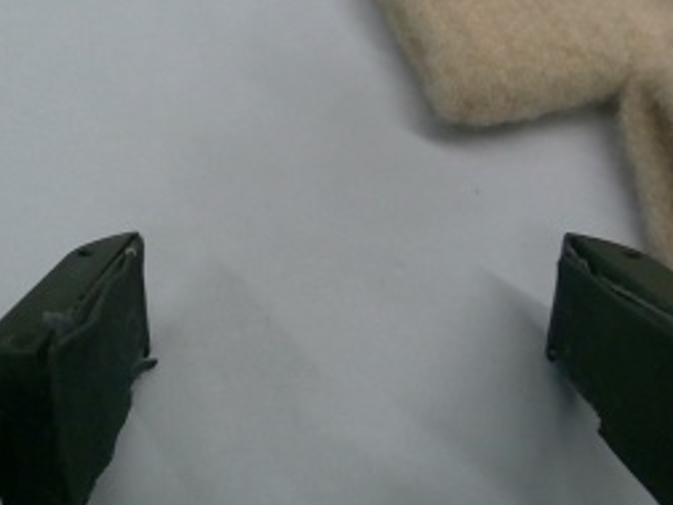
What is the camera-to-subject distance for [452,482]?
97 mm

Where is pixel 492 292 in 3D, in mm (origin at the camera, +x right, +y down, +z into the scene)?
(30, 8, 114)

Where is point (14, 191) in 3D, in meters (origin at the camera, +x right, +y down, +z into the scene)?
(-0.067, -0.013, 0.117)

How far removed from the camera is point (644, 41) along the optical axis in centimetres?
12.6

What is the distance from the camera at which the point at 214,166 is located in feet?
0.404

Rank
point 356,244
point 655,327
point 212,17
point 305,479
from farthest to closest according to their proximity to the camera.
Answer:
point 212,17 > point 356,244 > point 305,479 > point 655,327

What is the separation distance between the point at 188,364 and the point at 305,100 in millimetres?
66

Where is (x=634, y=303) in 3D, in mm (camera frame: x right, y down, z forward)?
(37, 6, 75)

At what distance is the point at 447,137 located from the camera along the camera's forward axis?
13.1 cm

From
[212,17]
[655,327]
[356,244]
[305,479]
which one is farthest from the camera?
[212,17]

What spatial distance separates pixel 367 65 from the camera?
0.140m

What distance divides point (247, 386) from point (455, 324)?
0.040m

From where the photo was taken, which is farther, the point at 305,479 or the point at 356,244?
the point at 356,244

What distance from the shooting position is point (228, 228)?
11.6cm

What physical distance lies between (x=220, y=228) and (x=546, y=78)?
74mm

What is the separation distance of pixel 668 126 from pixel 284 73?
0.082m

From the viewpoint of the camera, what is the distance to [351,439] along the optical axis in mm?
99

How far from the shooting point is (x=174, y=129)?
127 millimetres

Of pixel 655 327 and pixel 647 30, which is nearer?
pixel 655 327

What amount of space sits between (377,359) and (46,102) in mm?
94

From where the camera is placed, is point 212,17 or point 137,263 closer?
point 137,263

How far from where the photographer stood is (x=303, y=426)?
100mm

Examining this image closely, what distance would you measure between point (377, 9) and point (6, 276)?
10.9cm
